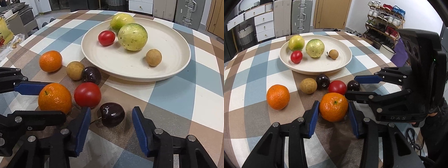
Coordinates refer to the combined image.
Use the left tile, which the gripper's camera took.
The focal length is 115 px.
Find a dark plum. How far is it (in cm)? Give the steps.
Position in the image: (112, 117)
Edge pixels: (110, 102), (115, 126)
Apparent size = sqrt((115 - 110)**2 + (126 - 102)**2) = 25 px
True size ~ 2.8 cm
Depth = focal length * true size / apparent size = 115 * 2.8 / 25 = 12.9 cm
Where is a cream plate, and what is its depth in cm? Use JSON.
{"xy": [177, 64], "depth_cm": 18.2}
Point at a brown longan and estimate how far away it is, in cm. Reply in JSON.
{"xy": [75, 70], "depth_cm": 16.8}
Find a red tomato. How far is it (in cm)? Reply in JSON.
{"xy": [88, 94], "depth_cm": 13.0}
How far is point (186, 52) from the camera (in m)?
0.18
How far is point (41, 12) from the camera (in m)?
2.70
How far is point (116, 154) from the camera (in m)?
0.11
